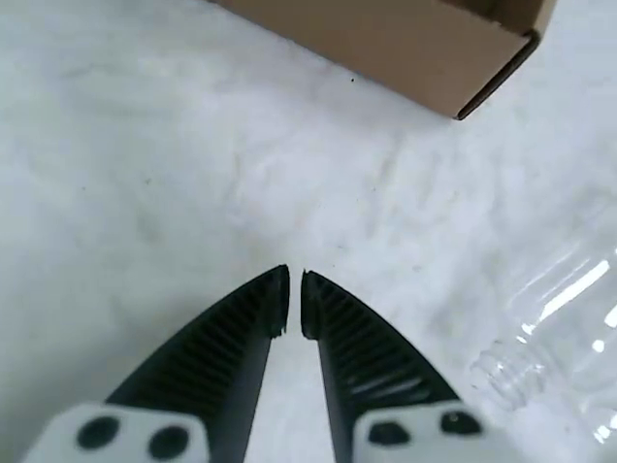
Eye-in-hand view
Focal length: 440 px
<question>Out of pixel [320, 413] and pixel [536, 180], which is closer in? Answer in a sentence.</question>
<answer>Of pixel [536, 180] and pixel [320, 413], the one nearer the lens is pixel [320, 413].</answer>
<question>Which is closer: pixel [307, 122], pixel [134, 350]? Answer in a sentence.</question>
<answer>Between pixel [307, 122] and pixel [134, 350], the lens is nearest to pixel [134, 350].</answer>
<question>How far is pixel [431, 417] from me, looking through this camera? Answer in a sentence.</question>
<answer>The picture puts pixel [431, 417] at a depth of 7.9 centimeters.</answer>
